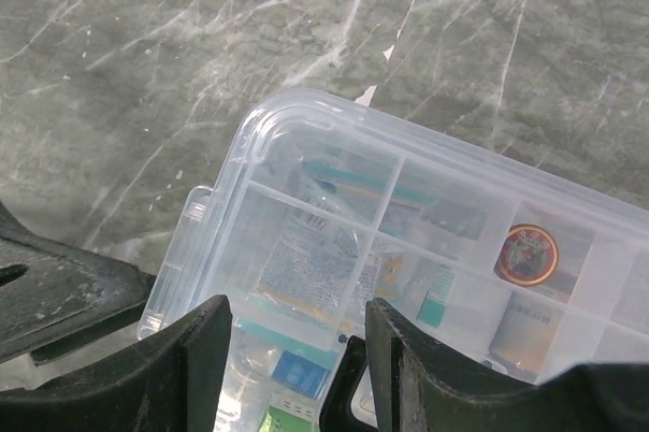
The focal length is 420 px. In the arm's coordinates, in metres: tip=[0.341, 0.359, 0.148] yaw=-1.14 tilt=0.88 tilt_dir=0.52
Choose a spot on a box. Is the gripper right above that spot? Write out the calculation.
Box: at (342, 204)
Spot straight below the gripper: (329, 277)
Offset right in the picture: about 0.011 m
Offset up in the picture: about 0.037 m
Picture right, in the arm's axes = (cos(yaw), sin(yaw)) = (cos(-1.14), sin(-1.14)) = (0.418, -0.909)
Picture up, in the arm's axes = (-sin(yaw), cos(yaw)) = (0.909, 0.418)
Move = offset right * picture right + offset up * picture up = 0.011 * (0.418, -0.909) + 0.037 * (0.909, 0.418) = (0.038, 0.005) m
Goal = tip + move = (0.341, 0.359) + (0.038, 0.005) = (0.379, 0.364) m
Length of the move = sqrt(0.038^2 + 0.005^2) = 0.038 m
Lined up (within 0.02 m)? 0.038 >= 0.02, so no
